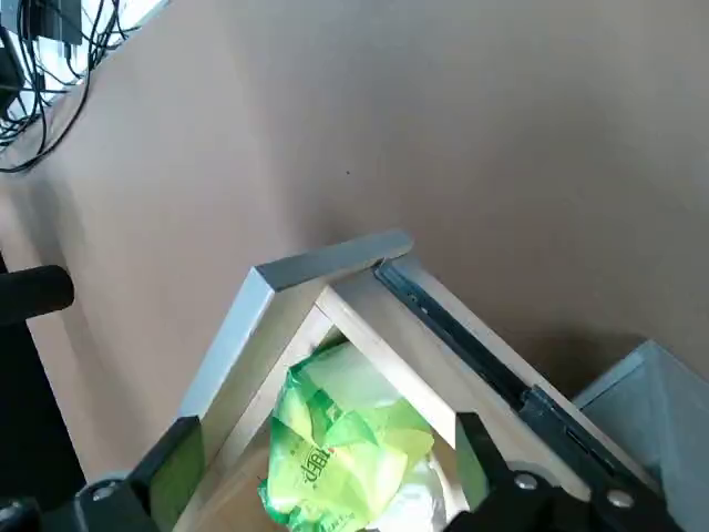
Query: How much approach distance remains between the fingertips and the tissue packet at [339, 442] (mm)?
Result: 56 millimeters
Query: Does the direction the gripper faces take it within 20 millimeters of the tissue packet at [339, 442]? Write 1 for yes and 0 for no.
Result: 0
